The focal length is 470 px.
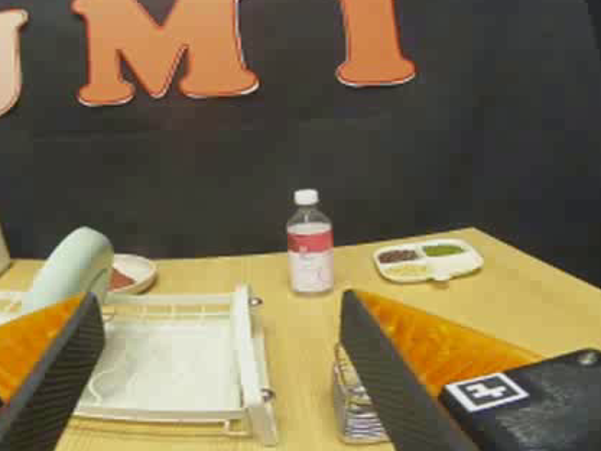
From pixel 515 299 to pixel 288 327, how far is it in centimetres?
30.3

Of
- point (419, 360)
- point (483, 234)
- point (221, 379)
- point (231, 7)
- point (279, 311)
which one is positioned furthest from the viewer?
point (483, 234)

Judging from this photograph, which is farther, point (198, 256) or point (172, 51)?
point (198, 256)

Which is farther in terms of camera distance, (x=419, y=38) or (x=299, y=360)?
(x=419, y=38)

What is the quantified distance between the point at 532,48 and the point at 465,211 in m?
0.405

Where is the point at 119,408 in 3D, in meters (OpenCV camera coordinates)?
(-0.138, 0.182, 0.349)

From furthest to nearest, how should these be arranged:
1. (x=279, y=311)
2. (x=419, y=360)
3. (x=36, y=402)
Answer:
(x=279, y=311) → (x=419, y=360) → (x=36, y=402)

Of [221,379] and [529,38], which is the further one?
[529,38]

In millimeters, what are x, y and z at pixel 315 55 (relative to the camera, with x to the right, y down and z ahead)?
(36, -350, 812)

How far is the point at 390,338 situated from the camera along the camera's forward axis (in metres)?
0.124

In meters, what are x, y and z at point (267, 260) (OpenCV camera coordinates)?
(-0.055, 0.072, 0.829)

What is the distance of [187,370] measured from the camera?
0.461 meters

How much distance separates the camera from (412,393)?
0.321ft

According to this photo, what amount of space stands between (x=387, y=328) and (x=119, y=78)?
83.0 centimetres

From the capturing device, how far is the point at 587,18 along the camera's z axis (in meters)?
0.816

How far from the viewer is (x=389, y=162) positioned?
34.44 inches

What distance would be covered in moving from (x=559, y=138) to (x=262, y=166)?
0.627 m

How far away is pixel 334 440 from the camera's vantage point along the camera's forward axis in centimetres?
35.4

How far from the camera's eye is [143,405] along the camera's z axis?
39.2 centimetres

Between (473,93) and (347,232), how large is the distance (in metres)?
0.394

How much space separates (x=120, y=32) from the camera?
772 millimetres

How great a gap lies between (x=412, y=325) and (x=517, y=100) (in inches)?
34.87

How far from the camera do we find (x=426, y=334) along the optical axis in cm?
12.6
